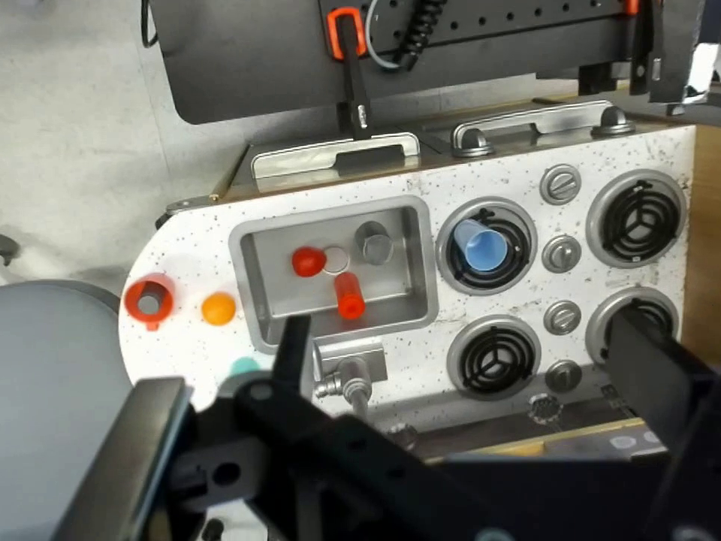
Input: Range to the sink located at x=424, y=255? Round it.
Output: Close to 69 centimeters.
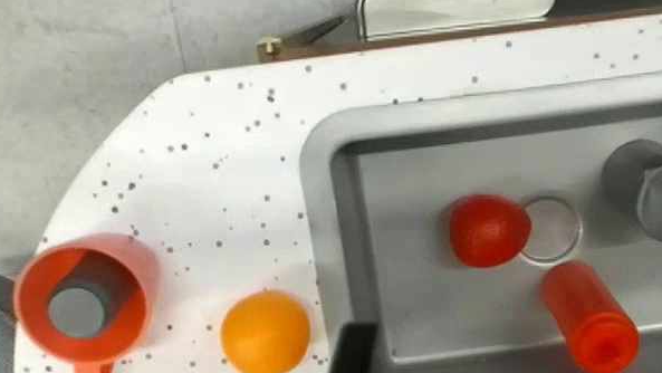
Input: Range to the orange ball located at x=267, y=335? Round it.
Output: Close to 38 centimeters.
